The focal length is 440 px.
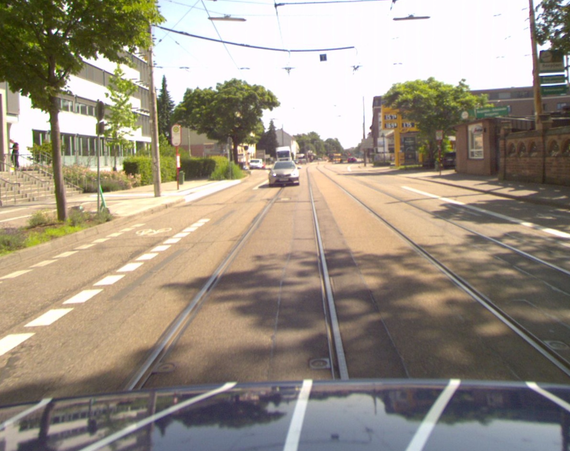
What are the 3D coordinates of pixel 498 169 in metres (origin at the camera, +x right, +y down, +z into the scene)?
(12.39, -3.22, 24.34)

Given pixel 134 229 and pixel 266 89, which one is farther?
pixel 266 89

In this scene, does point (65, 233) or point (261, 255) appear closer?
point (261, 255)

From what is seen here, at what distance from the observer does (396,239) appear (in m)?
8.60

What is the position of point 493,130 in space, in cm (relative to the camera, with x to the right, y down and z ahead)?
(1214, -546, 2401)

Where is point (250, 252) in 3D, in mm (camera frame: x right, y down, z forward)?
(-602, 452, 8127)

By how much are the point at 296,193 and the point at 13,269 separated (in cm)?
1273

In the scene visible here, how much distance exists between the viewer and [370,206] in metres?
14.2

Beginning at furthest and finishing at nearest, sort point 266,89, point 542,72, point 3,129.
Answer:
point 266,89
point 3,129
point 542,72

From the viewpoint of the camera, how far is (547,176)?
55.8 feet

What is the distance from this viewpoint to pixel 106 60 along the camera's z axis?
11.2 meters

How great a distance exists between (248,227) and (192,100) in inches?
1311

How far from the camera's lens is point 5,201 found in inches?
701

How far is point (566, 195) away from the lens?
1435 cm

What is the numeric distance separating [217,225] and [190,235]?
4.20ft

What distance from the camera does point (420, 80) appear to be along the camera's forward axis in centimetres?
3802

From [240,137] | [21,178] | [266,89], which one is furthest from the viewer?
[240,137]

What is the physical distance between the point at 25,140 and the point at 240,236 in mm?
25237

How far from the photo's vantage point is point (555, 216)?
11064mm

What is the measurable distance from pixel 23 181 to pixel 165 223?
11.8 metres

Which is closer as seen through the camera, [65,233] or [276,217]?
[65,233]

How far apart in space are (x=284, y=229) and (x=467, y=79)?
36144 mm

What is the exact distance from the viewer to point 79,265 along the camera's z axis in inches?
318
